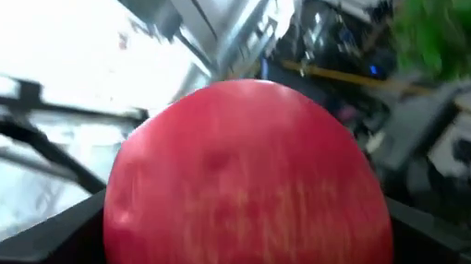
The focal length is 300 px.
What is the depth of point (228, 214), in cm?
6.2
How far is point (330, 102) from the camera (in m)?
0.985
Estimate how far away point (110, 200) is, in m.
0.072
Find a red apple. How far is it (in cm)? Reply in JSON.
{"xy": [247, 221], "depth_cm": 6.1}
